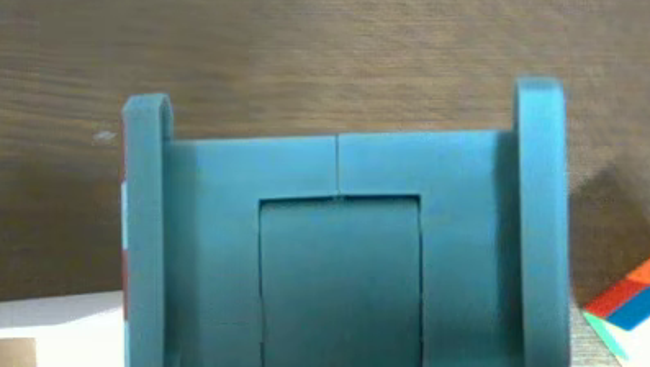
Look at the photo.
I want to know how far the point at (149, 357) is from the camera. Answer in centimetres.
7.2 centimetres
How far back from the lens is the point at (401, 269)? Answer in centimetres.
7.4 centimetres
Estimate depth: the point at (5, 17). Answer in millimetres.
283 millimetres
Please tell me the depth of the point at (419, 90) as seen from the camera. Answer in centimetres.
25.4 centimetres
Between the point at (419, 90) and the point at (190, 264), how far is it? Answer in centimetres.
19.8 centimetres
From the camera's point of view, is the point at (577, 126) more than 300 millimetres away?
No
